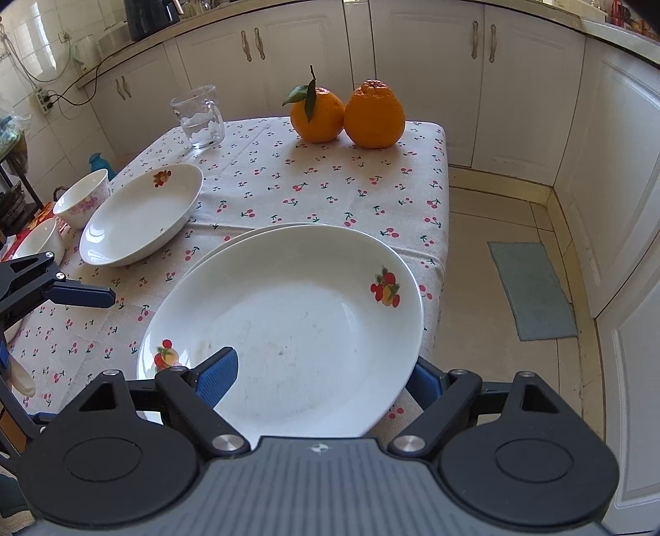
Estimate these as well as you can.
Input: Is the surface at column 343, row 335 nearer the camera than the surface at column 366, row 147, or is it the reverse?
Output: The surface at column 343, row 335.
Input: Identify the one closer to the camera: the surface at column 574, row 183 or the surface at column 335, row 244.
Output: The surface at column 335, row 244.
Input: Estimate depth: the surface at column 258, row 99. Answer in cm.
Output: 110.7cm.
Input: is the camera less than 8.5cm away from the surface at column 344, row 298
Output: No.
